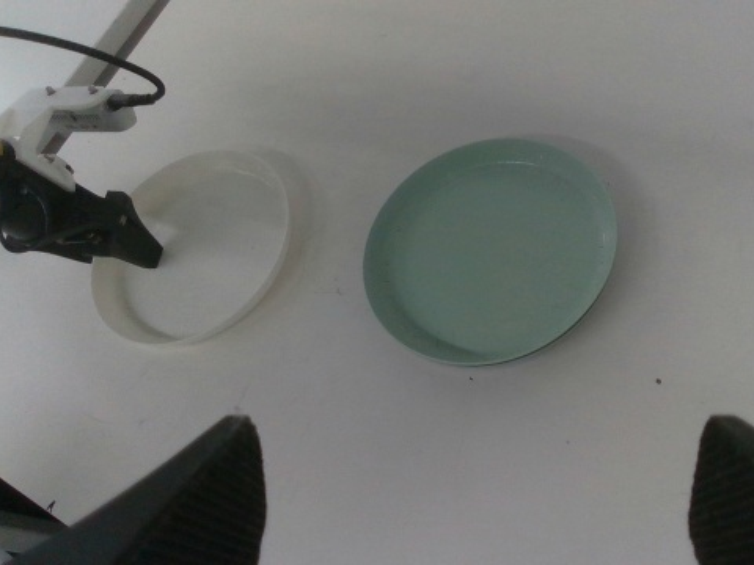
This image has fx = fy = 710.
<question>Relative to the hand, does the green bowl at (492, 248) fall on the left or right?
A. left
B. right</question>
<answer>B</answer>
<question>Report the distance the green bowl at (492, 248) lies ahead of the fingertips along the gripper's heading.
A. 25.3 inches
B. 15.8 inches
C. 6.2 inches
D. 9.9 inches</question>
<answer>B</answer>
